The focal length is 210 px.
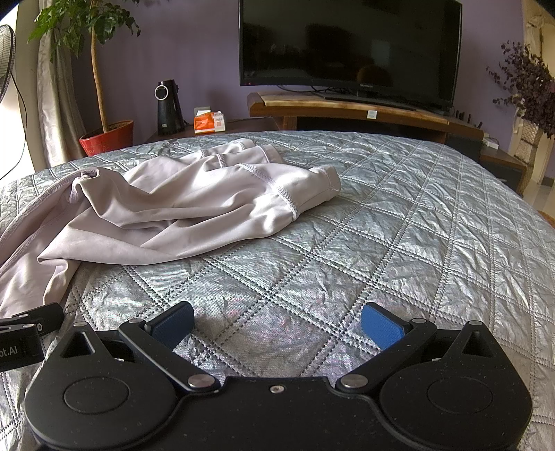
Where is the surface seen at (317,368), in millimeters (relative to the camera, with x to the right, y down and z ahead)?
(22, 70, 102)

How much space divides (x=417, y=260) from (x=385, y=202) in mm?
94

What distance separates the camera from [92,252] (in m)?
0.134

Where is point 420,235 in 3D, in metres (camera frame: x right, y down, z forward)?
(0.146, -0.004, 0.186)

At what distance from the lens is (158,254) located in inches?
6.11

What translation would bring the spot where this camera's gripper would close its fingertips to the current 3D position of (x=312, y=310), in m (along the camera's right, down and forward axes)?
(0.021, 0.008, 0.001)

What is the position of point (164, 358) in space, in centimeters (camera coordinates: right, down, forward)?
(-4.0, 4.3, 6.2)

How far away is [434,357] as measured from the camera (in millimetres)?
71

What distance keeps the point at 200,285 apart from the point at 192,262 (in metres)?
0.026

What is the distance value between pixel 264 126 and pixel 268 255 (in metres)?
0.618

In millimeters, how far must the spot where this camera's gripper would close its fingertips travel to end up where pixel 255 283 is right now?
25

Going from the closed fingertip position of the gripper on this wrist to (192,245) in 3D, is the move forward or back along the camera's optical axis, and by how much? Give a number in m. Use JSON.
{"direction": "forward", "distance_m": 0.037}

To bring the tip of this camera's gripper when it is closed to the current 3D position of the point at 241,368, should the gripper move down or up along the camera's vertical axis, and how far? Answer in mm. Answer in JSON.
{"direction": "down", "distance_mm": 33}

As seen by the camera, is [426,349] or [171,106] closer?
[426,349]

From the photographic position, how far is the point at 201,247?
0.165m

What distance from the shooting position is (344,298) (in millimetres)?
137

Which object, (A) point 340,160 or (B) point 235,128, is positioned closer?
(A) point 340,160

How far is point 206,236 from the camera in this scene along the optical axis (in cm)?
17.1

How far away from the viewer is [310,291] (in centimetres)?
14.2

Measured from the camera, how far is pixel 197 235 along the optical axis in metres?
0.168

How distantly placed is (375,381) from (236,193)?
0.183m

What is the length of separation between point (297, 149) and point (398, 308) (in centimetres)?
32.1

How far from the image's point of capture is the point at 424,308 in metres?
0.124

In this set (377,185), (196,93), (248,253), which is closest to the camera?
(248,253)

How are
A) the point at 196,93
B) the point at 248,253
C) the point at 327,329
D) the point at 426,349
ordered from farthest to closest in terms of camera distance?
the point at 196,93, the point at 248,253, the point at 327,329, the point at 426,349

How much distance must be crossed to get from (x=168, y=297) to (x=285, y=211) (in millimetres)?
118

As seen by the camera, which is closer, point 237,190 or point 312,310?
point 312,310
